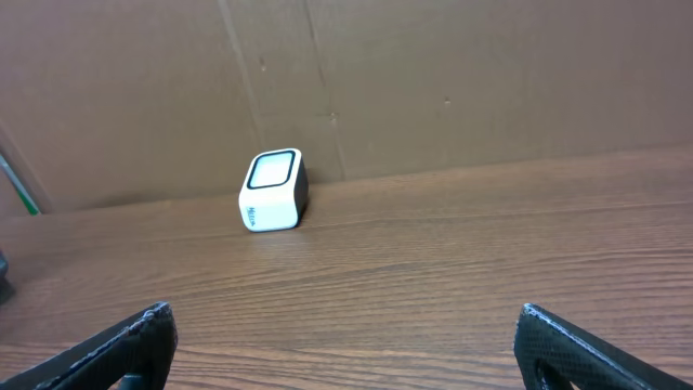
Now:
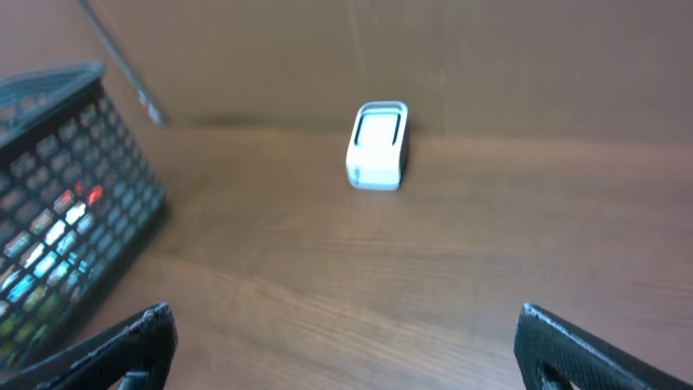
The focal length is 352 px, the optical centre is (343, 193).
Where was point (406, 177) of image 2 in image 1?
[306, 215]
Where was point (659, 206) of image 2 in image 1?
[542, 200]
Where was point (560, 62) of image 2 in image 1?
[430, 94]
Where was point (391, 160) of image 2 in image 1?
[286, 196]
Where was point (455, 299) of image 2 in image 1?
[359, 311]
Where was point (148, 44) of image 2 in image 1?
[29, 120]
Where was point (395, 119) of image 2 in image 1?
[289, 160]
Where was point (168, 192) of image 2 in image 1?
[19, 271]
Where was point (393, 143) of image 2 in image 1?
[287, 180]
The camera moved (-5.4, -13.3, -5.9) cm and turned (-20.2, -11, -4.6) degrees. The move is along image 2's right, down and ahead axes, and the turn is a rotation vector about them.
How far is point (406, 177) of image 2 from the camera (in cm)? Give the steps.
In image 1: (306, 215)
Lens distortion: small
Without the rotation = (306, 215) rotated by (20.2, 11, 4.6) degrees = (378, 87)
Shift in y = 87 - 177 = -90 px
Pixels from centre = 87 - 193 = -106 px
Depth = (focal length × move down - pixels from centre × move ahead) / shift = (352 × (-13.3) - (-106) × (-5.9)) / (-90) = (-4681.6 - 625.4) / (-90) = -5307 / (-90) = 59.0 cm
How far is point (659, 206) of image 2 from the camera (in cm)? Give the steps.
In image 1: (542, 200)
Lens distortion: small
Without the rotation = (542, 200) rotated by (20.2, 11, 4.6) degrees = (662, 85)
Shift in y = 85 - 206 = -121 px
Pixels from centre = 85 - 193 = -108 px
Depth = (focal length × move down - pixels from centre × move ahead) / shift = (352 × (-13.3) - (-108) × (-5.9)) / (-121) = (-4681.6 - 637.2) / (-121) = -5318.8 / (-121) = 44.0 cm
